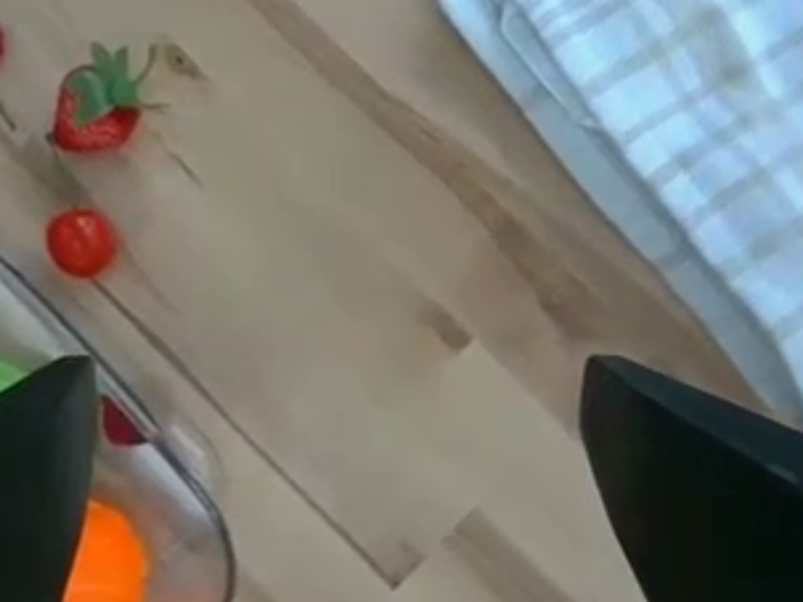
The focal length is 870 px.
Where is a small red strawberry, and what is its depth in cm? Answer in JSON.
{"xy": [102, 104], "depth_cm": 30.7}
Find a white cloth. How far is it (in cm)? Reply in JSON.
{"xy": [796, 19], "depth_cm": 31.0}
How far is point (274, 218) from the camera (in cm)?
33.2
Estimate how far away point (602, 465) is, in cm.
10.3
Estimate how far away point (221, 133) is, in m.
0.335
